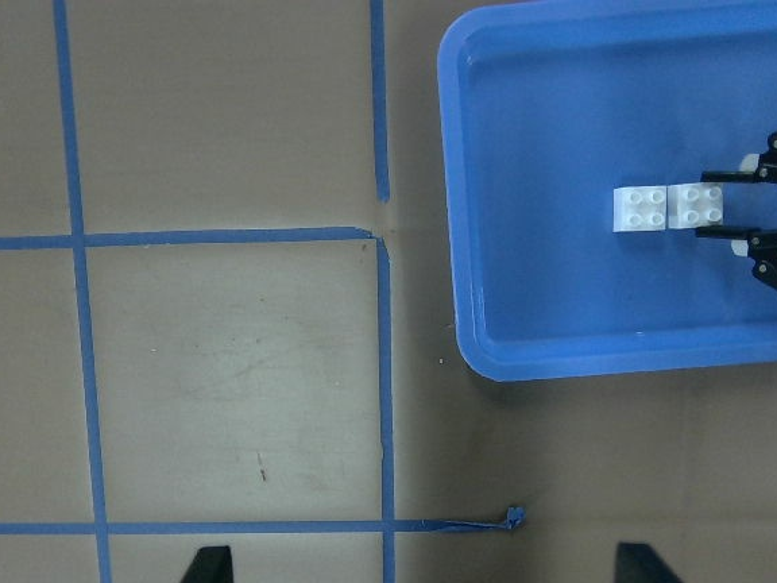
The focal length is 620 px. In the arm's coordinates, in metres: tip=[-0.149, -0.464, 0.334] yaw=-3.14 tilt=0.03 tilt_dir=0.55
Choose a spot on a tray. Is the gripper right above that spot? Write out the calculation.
Tray: pixel (590, 365)
Where the gripper would land: (406, 345)
Gap right in the picture ≈ 0.137 m
Gap up in the picture ≈ -0.010 m
Picture right, in the arm's axes = (cos(yaw), sin(yaw)) = (cos(-3.14), sin(-3.14)) = (-1.000, -0.002)
Picture up, in the arm's axes = (-sin(yaw), cos(yaw)) = (0.002, -1.000)
Move = gap right × picture right + gap up × picture up = 0.137 × (-1.000, -0.002) + (-0.010) × (0.002, -1.000) = (-0.137, 0.010) m
New position = tip + move = (-0.149, -0.464) + (-0.137, 0.010) = (-0.286, -0.454) m
Length of the move = √((-0.137)² + 0.010²) = 0.137 m
Lined up (within 0.02 m)? 0.137 ≥ 0.02, so no
